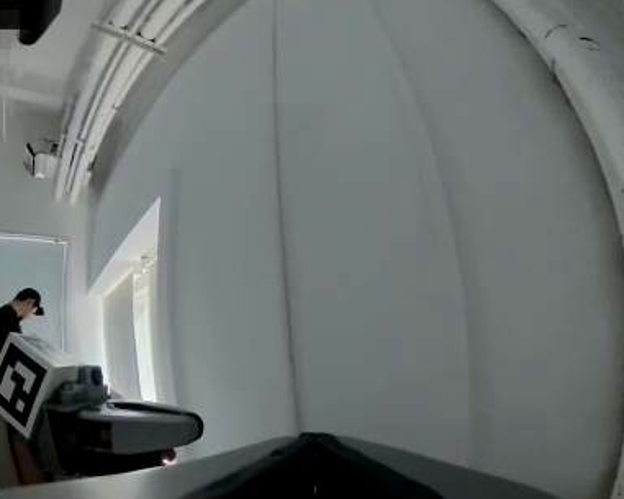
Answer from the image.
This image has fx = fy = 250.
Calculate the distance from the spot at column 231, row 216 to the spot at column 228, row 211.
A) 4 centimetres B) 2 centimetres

B) 2 centimetres

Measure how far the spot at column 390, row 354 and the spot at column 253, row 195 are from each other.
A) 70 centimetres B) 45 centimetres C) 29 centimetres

B) 45 centimetres

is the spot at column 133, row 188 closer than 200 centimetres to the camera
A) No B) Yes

B) Yes

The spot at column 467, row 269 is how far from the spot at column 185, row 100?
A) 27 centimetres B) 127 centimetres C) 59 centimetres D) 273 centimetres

B) 127 centimetres

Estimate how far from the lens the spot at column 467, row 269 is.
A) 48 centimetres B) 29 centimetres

B) 29 centimetres

